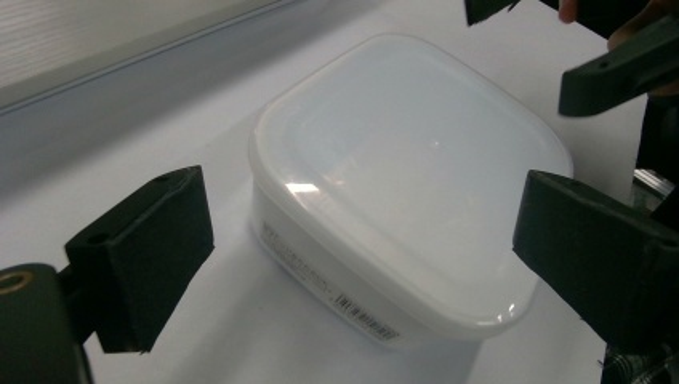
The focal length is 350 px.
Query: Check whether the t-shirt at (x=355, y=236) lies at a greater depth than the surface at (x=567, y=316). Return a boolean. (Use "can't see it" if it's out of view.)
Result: can't see it
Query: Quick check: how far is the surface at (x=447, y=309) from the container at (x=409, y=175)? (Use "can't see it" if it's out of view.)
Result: Straight-line distance, the surface at (x=447, y=309) to the container at (x=409, y=175): 4.9 centimetres.
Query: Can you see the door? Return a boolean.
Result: false
